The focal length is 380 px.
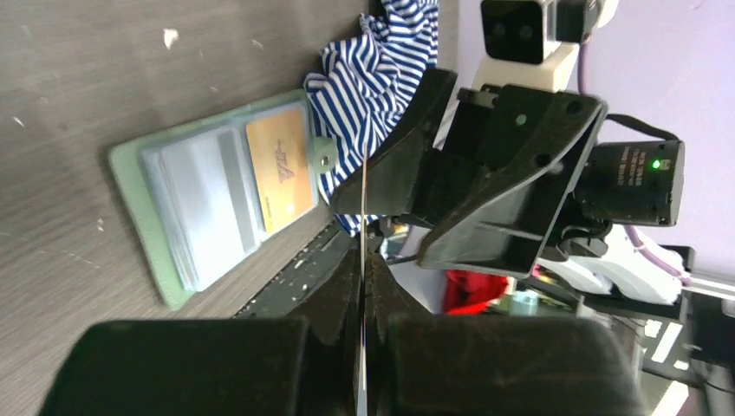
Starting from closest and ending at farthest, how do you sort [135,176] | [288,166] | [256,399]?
1. [256,399]
2. [135,176]
3. [288,166]

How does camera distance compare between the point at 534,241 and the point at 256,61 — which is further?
the point at 256,61

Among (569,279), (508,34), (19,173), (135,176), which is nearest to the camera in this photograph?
(19,173)

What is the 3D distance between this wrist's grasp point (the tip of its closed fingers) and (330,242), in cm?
23.1

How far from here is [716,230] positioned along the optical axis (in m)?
0.58

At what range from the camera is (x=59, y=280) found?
17.3 cm

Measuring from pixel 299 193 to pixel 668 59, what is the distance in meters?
0.55

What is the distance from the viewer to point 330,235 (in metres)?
0.38

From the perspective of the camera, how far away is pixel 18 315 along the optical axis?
0.534ft

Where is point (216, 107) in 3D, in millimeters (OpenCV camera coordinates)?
(-93, -63, 229)

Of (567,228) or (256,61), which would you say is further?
(567,228)

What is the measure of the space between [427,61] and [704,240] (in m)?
0.56

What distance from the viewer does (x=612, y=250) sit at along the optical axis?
0.36 m

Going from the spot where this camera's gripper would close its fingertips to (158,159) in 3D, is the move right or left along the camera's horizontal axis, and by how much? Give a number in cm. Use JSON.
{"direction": "left", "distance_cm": 10.7}

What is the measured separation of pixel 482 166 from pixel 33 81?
0.23 m

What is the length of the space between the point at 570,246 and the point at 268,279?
26.2 cm

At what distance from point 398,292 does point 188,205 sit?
0.527 feet

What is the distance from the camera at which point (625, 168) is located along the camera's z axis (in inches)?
9.71

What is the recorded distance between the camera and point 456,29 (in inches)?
22.29

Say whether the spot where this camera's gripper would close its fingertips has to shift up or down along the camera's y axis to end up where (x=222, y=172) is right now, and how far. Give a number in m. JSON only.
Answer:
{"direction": "up", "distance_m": 0.041}

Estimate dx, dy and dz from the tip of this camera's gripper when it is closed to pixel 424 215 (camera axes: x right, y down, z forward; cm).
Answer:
(4.2, -1.4, 11.0)

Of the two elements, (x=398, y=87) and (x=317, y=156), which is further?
(x=398, y=87)

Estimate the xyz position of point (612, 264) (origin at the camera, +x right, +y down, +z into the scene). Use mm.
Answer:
(255, 57, 387)

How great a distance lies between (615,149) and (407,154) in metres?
0.15

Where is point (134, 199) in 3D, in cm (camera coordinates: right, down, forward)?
(-12.1, -0.6, 19.3)

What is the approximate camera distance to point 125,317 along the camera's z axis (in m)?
0.21

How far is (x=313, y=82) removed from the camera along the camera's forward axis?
0.931ft
